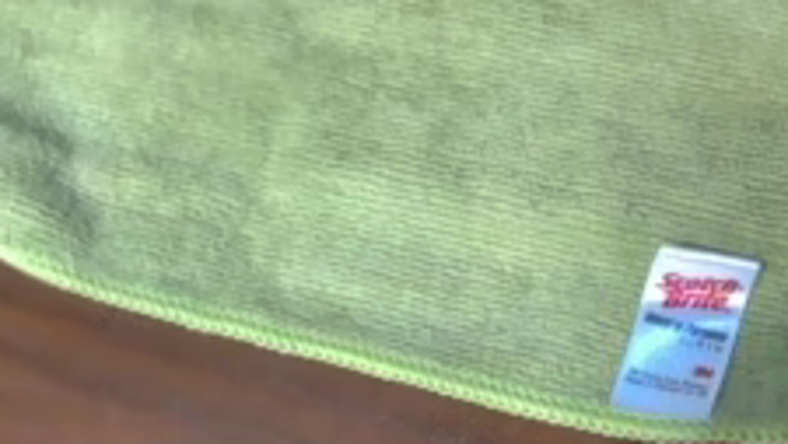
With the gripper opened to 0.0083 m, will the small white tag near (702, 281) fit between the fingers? No
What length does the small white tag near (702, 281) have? It comes to about 0.035 m.
